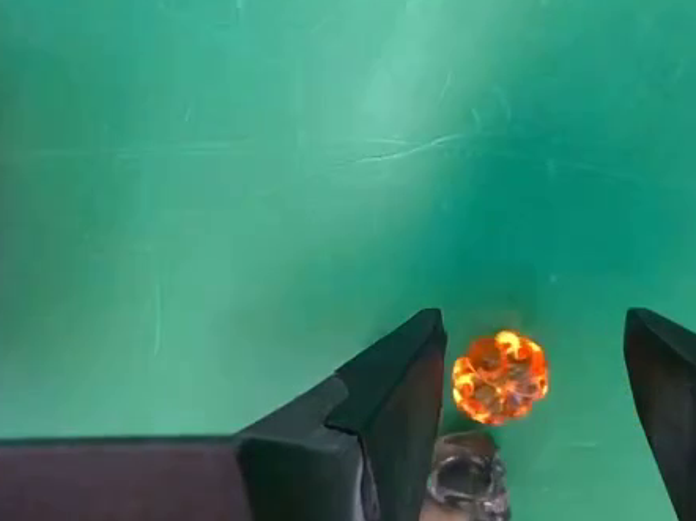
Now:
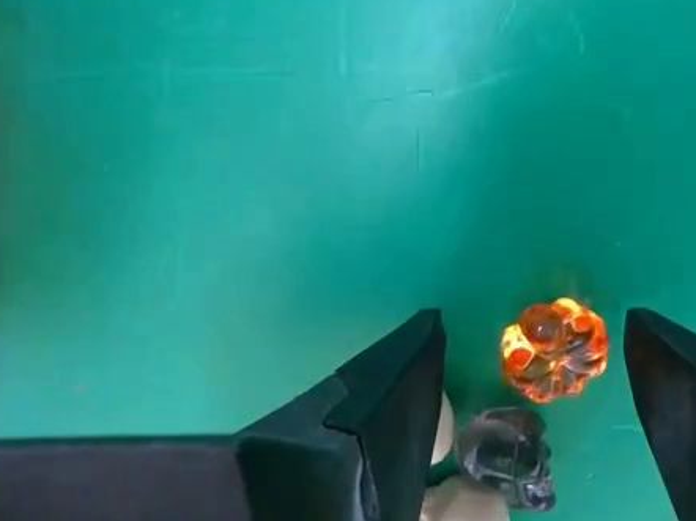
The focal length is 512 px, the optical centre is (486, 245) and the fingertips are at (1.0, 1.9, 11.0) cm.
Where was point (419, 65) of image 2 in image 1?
[366, 132]
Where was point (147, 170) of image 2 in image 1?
[125, 233]
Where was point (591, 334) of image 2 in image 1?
[530, 361]
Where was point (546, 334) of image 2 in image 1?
[491, 363]
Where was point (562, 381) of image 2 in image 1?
[509, 405]
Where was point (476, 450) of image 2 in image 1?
[437, 474]
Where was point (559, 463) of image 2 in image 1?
[513, 481]
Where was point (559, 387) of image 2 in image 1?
[507, 411]
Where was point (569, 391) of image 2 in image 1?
[516, 413]
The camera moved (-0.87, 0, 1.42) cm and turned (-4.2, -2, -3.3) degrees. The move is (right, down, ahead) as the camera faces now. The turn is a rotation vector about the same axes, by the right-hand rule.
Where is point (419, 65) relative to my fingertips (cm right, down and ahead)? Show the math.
Match in image 1: (366, 132)
Lens distortion: small
Without the rotation = (366, 132) rotated by (4.2, 2, 3.3) degrees = (390, 87)
Disparity in x = 390 − 419 = -29 px
Pixels from centre = 390 − 486 = -96 px
Depth = (focal length × move right − pixels from centre × move ahead) / disparity = (512 × (-0.87) − (-96) × 1.42) / (-29) = (-445.44 − (-136.32)) / (-29) = -309.12 / (-29) = 10.7 cm
Right of the camera = (x − centre x) × depth / focal length = (419 − 486) × 10.7 / 512 = -1.4 cm
Down from the camera = (y − centre y) × depth / focal length = (65 − 245) × 10.7 / 512 = -3.8 cm
From the fingertips = (right, down, depth) − fingertips = (-1.4, -3.8, 10.7) − (1.0, 1.9, 11.0) = (-2.4, -5.7, -0.3) cm
Between the fingers? no
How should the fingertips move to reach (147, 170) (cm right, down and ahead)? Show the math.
Match in image 1: (125, 233)
Lens distortion: small
Without the rotation = (125, 233) rotated by (4.2, 2, 3.3) degrees = (151, 176)
Disparity in y = 176 − 170 = 6 px, too small to triangulate
Estimated depth ≈ 11.5 cm
Right of the camera = (x − centre x) × depth / focal length = (147 − 486) × 11.5 / 512 = -7.6 cm
Down from the camera = (y − centre y) × depth / focal length = (170 − 245) × 11.5 / 512 = -1.7 cm
From the fingertips = (right, down, depth) − fingertips = (-7.6, -1.7, 11.5) − (1.0, 1.9, 11.0) = (-8.6, -3.6, 0.5) cm
Between the fingers? no
